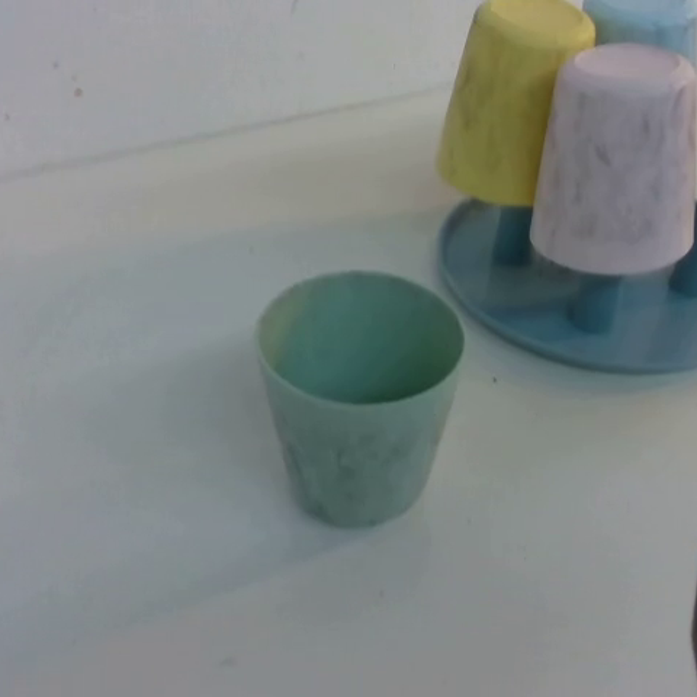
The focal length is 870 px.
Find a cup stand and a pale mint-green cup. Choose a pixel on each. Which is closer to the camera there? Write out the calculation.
Cup stand: at (662, 330), depth ~ 45.2 cm
Pale mint-green cup: at (360, 349), depth ~ 35.1 cm
Compare the depths: 35.1 < 45.2
Answer: pale mint-green cup
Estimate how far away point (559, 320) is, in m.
0.453
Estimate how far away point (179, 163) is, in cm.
55.2
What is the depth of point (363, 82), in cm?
63.1
